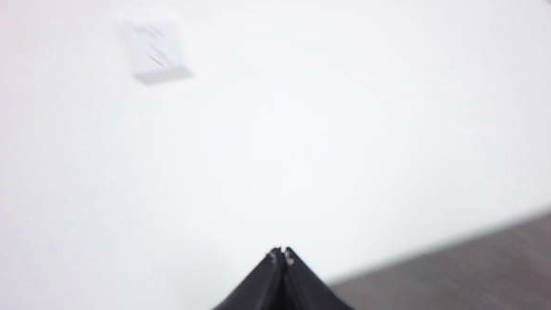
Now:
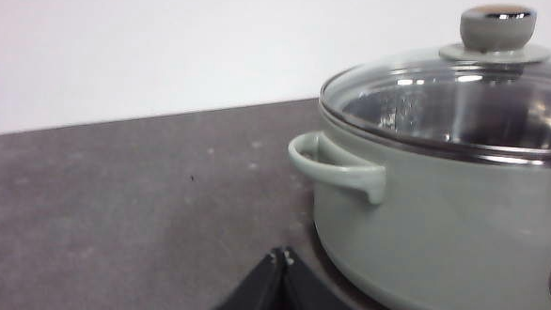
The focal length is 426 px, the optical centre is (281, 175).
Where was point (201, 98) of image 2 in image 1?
[199, 297]
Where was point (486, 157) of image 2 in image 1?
out of view
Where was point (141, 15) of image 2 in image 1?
[141, 245]
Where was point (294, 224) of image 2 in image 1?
out of view
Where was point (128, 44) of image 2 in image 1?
[131, 270]
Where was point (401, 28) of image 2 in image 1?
[367, 208]
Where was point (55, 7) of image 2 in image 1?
[65, 256]
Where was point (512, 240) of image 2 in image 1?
out of view
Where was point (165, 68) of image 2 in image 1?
[165, 281]
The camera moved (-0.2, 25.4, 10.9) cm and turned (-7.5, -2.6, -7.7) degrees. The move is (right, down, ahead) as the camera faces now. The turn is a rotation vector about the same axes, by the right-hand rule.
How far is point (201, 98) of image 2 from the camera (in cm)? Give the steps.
Match in image 1: (199, 297)
Lens distortion: small
Without the rotation = (199, 297) rotated by (7.5, 2.6, 7.7) degrees = (209, 228)
Disparity in y = 228 - 98 = 130 px
Pixels from centre = 228 - 175 = 53 px
Depth = (focal length * move down - pixels from centre * move ahead) / disparity = (426 * 25.4 - 53 * 10.9) / 130 = (10820.4 - 577.7) / 130 = 10242.7 / 130 = 78.8 cm
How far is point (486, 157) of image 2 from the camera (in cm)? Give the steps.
Match in image 1: out of view, so can't triangulate
Depth by eye ≈ 21.1 cm
